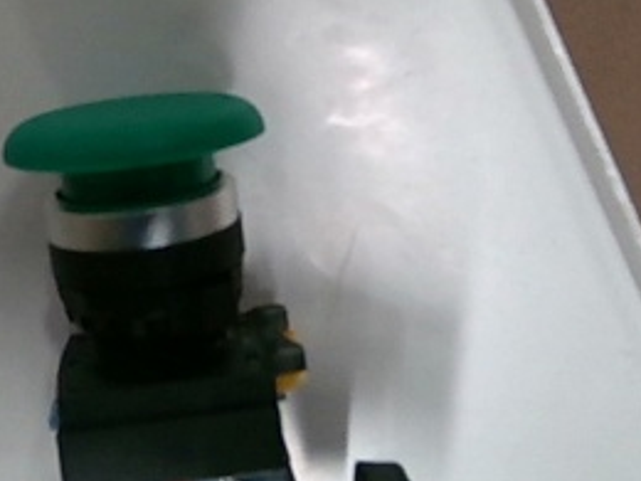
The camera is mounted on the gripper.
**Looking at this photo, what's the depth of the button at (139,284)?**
I'd say 13.6 centimetres.

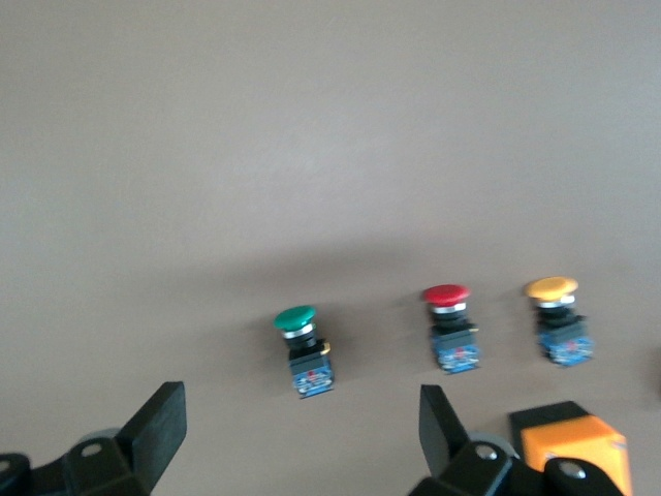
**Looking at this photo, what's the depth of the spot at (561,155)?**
I'd say 37.9 centimetres.

